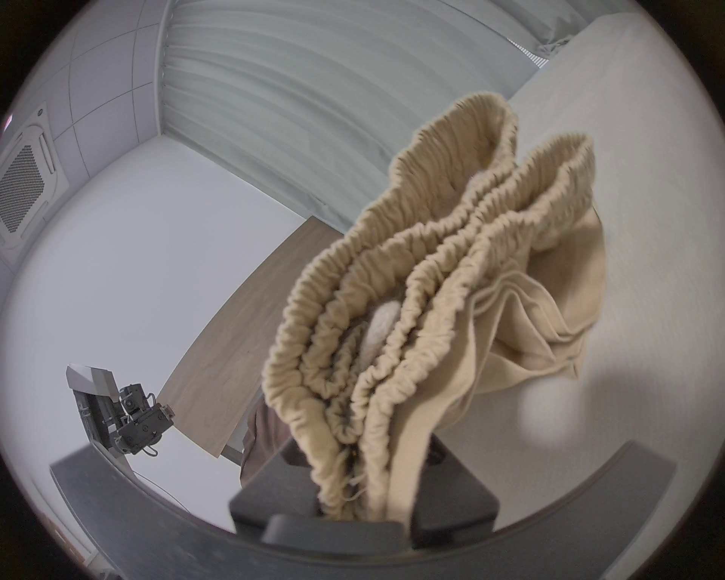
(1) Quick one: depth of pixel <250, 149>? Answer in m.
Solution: 1.078 m
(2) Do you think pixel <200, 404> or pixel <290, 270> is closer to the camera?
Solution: pixel <200, 404>
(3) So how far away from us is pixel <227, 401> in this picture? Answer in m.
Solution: 0.701 m
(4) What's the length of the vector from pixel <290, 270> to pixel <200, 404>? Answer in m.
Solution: 0.844 m
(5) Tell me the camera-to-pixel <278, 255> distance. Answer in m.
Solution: 1.132 m
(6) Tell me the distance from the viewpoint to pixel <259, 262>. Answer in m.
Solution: 1.107 m
